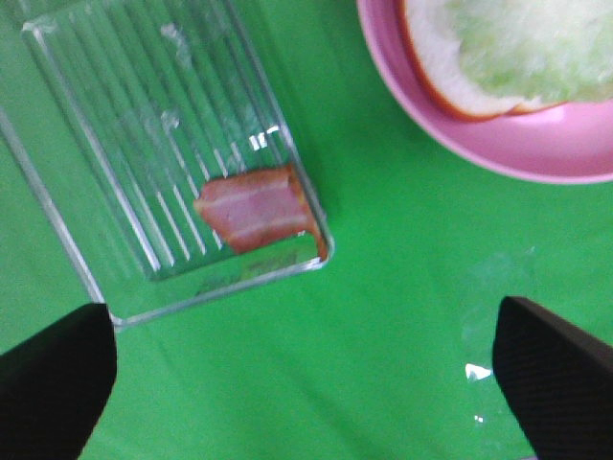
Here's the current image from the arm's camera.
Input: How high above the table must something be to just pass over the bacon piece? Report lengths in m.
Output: 0.016 metres
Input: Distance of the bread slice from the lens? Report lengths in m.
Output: 0.233 metres
